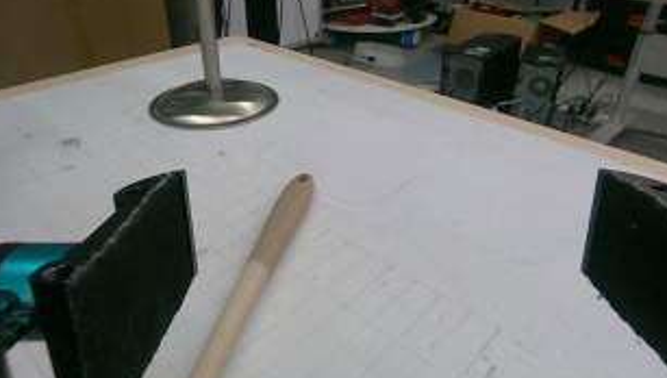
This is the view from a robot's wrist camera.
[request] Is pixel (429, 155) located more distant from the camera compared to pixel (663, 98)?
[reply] no
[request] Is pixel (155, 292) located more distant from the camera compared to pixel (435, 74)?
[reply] no
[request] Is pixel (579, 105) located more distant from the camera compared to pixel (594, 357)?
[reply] yes
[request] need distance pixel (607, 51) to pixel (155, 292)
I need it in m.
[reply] 2.93 meters
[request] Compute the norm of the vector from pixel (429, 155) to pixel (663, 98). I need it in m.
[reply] 2.39 meters
